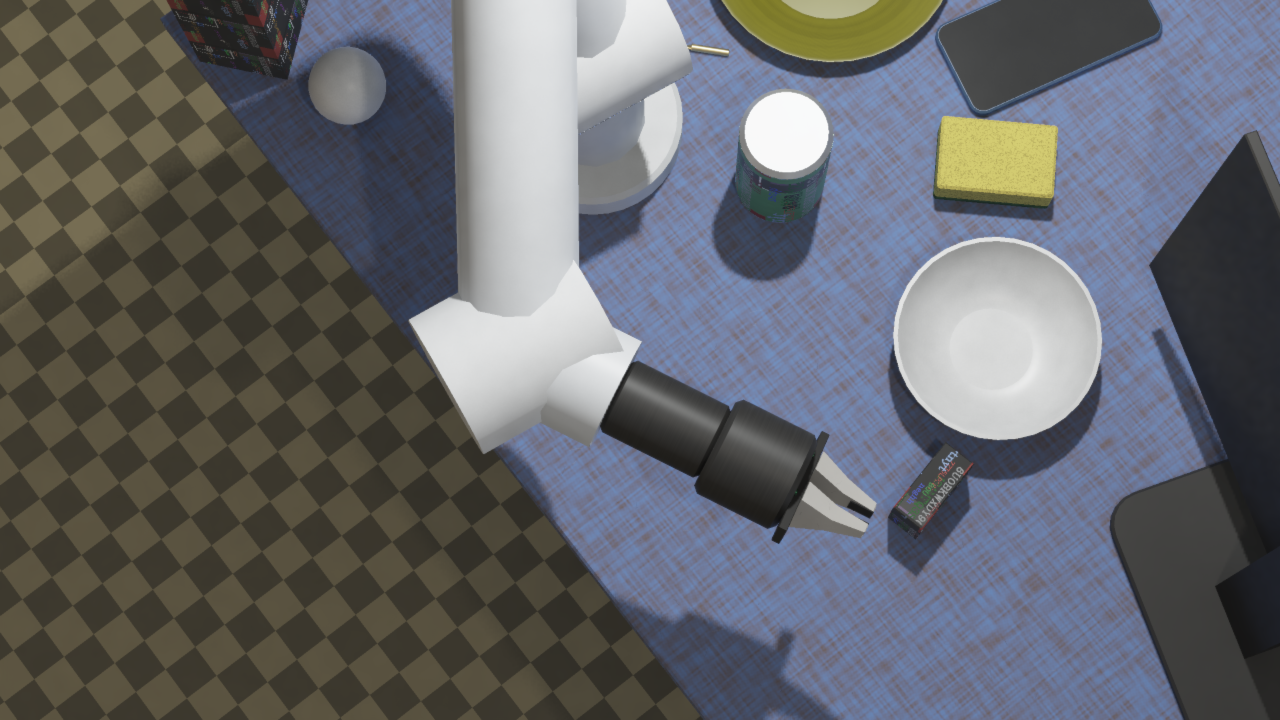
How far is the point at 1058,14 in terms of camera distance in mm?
1929

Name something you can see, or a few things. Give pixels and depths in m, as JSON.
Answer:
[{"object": "sponge", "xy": [995, 162], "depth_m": 1.881}, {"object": "can", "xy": [783, 155], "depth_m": 1.789}]

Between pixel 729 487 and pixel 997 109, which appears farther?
pixel 997 109

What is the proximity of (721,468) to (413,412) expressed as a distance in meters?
1.226

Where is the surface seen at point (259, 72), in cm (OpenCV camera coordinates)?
(-28.5, -21.5, 193.0)

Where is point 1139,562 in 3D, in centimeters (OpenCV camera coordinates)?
(35.7, 14.5, 183.8)

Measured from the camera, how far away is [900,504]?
181.3 centimetres

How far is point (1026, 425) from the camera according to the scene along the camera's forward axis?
6.044ft

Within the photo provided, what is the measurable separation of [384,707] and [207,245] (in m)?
0.553

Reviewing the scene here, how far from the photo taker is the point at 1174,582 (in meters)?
1.835

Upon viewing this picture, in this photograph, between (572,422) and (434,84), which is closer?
(572,422)

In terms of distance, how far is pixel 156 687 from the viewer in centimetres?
276.6

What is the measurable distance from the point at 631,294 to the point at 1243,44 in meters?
0.497

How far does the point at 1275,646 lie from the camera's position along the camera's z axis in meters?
1.779

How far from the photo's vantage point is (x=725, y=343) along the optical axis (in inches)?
74.27

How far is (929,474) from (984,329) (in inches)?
5.14

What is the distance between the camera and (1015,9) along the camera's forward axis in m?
1.930

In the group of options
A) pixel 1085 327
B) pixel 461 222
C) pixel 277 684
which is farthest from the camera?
pixel 277 684
